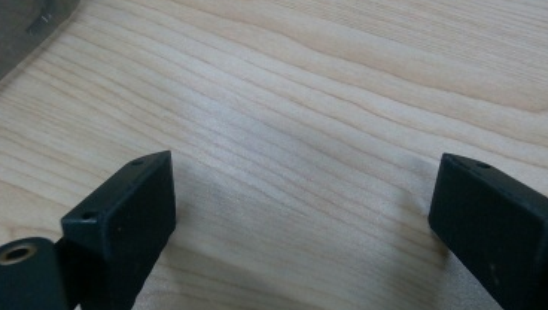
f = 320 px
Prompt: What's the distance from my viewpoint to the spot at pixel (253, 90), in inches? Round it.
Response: Its depth is about 5 inches.

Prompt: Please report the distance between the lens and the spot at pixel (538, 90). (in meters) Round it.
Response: The camera is 0.13 meters from the spot at pixel (538, 90).

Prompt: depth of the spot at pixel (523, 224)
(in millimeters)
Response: Roughly 62 millimeters from the viewpoint.

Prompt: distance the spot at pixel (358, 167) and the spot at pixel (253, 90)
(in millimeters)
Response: About 49 millimeters apart.

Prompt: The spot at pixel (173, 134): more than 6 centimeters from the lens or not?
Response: Yes

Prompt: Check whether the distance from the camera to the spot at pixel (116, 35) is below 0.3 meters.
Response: Yes

